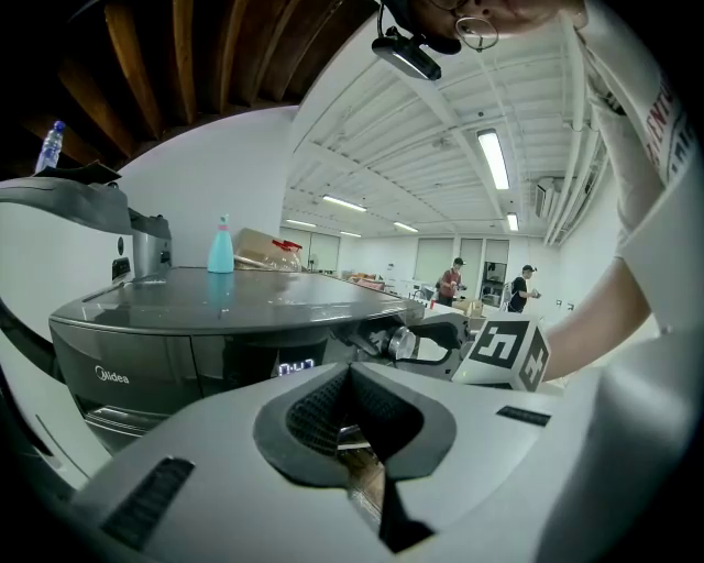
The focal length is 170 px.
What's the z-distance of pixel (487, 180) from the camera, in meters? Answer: About 1.79 meters
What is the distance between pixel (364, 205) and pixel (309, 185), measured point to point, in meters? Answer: About 1.55 meters
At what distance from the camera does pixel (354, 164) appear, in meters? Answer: About 2.47 meters
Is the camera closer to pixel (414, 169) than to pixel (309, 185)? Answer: Yes
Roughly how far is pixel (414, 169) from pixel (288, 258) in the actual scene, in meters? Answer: About 2.72 meters
